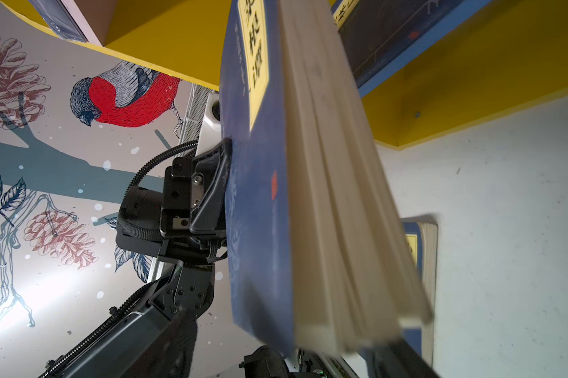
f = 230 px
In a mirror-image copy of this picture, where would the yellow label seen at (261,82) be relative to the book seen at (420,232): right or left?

right

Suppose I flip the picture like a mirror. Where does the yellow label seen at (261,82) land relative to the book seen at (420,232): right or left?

right

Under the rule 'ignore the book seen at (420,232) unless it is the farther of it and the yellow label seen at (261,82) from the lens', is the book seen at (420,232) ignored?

no

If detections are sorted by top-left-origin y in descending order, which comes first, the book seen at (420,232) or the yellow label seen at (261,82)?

the book

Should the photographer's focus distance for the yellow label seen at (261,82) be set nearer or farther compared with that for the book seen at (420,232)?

nearer

